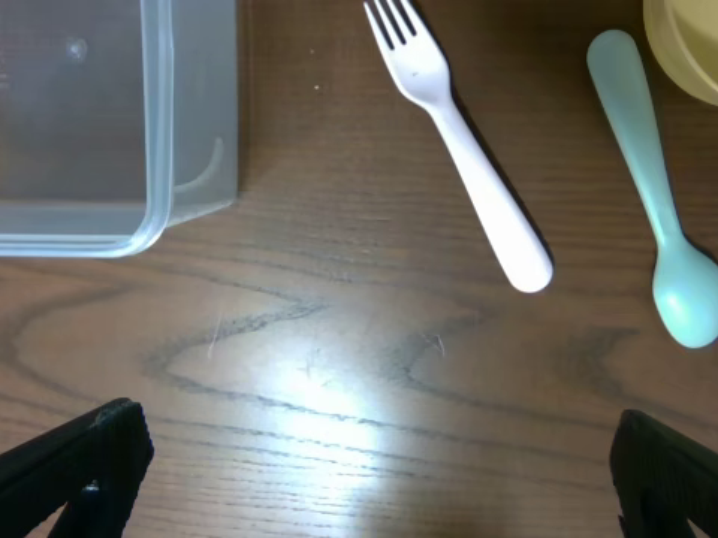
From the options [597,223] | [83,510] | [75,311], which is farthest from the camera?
[75,311]

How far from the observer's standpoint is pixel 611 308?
0.243 metres

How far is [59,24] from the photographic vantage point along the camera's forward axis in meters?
0.251

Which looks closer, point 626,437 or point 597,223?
point 626,437

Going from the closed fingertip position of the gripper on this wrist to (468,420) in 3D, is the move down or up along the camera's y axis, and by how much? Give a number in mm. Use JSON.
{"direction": "down", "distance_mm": 49}

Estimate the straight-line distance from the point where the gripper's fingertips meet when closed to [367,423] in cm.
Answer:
18.5

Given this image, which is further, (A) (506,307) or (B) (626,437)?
(A) (506,307)

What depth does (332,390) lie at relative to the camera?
0.271 meters

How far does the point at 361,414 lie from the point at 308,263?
0.090m

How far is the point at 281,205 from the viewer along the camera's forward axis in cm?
25.6

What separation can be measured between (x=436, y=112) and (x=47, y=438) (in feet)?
0.674

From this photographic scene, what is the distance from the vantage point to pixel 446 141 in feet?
0.769

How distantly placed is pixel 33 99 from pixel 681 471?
315 millimetres

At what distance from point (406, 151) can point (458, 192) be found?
3.3cm

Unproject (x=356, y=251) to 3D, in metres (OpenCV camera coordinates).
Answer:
(-0.001, -0.009, 0.255)

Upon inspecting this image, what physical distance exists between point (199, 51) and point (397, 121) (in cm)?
9.8

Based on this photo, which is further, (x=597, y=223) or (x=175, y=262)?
(x=175, y=262)

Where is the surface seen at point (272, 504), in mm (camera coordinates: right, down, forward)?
(-51, 140, 290)

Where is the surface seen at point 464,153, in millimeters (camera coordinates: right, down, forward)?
(51, -56, 234)

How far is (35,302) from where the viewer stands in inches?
11.22

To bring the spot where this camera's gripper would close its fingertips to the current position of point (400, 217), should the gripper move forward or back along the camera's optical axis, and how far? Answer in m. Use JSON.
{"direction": "forward", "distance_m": 0.154}

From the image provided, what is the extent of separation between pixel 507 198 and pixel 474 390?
10.4cm

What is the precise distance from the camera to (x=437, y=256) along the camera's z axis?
0.250 meters

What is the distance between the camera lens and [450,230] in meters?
0.247

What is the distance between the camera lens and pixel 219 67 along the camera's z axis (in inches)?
9.59

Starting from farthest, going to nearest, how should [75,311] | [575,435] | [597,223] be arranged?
[75,311] > [575,435] > [597,223]

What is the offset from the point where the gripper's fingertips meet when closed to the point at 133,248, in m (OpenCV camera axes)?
(-0.076, -0.041, 0.066)
